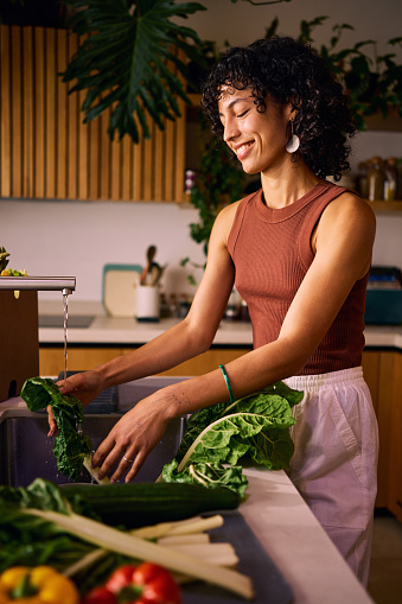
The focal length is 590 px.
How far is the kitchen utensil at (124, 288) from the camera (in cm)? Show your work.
Opposite edges: (121, 264), (121, 318)
True size ≈ 30.0 cm
Size in pixels = 318 − 264 = 54 px
Distance from the camera = focal length × true size / size in pixels = 590 × 30.0 / 54 = 327.8 cm
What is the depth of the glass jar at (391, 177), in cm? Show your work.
Opposite edges: (391, 158), (390, 201)
True size ≈ 23.5 cm
Size in pixels = √((391 − 390)² + (201 − 158)²) = 43 px
Distance from the camera = focal length × true size / size in pixels = 590 × 23.5 / 43 = 322.4 cm
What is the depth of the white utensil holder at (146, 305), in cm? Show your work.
Opposite edges: (147, 285), (147, 321)
True size ≈ 18.4 cm
Size in pixels = 321 − 285 = 36 px
Distance from the camera = focal length × true size / size in pixels = 590 × 18.4 / 36 = 301.6 cm
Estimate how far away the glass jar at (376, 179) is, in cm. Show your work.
Opposite edges: (376, 156), (376, 200)
True size ≈ 24.1 cm
Size in pixels = 200 − 156 = 44 px
Distance from the camera = focal length × true size / size in pixels = 590 × 24.1 / 44 = 323.2 cm
